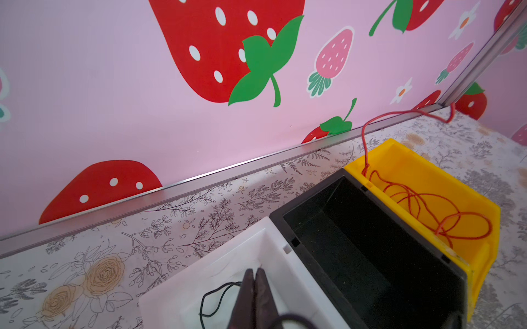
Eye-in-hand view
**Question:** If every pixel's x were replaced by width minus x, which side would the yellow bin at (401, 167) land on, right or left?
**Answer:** left

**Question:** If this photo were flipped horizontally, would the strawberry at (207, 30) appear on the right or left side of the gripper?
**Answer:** right

